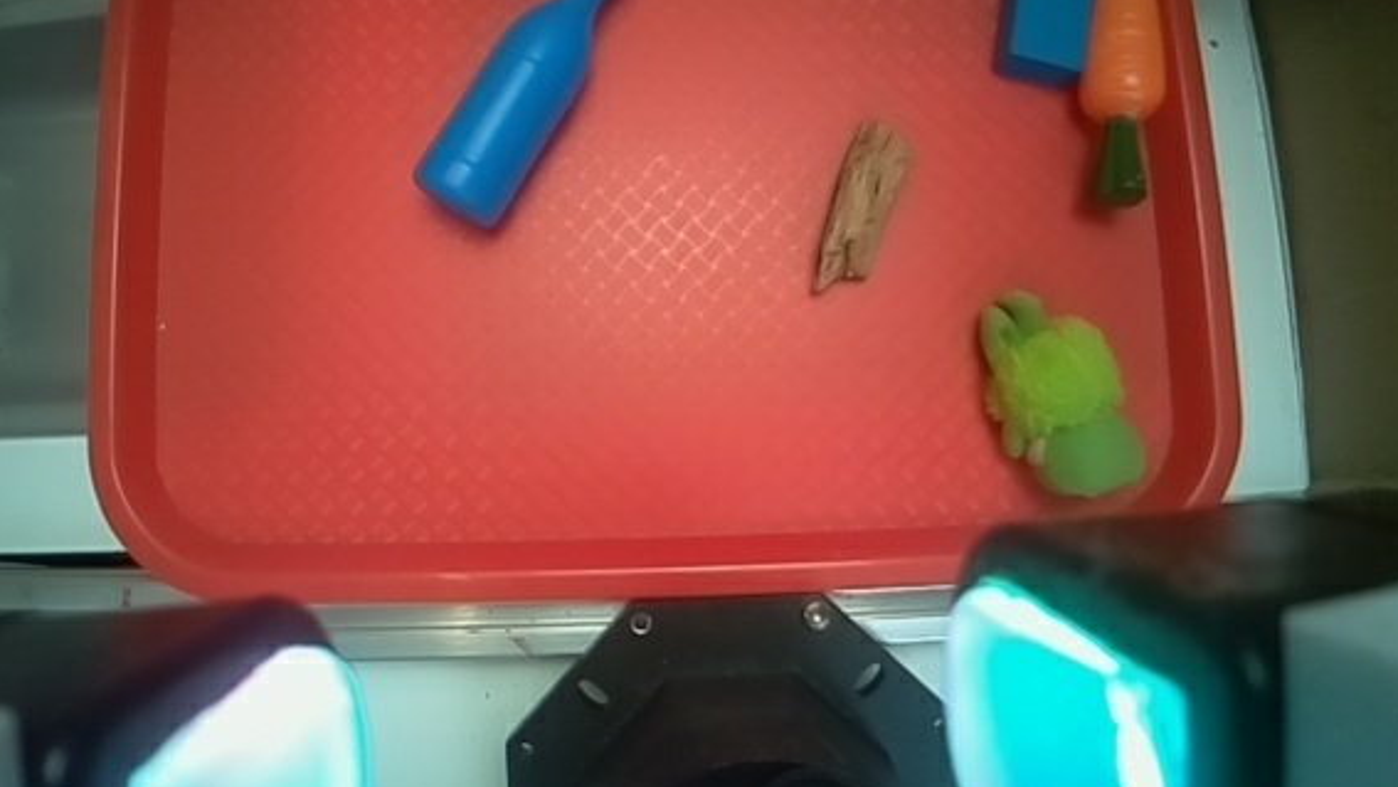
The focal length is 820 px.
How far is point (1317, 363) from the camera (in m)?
0.30
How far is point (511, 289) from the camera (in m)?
0.30
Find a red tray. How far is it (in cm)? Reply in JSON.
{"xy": [652, 494], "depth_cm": 29.8}
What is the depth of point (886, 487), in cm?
29.8
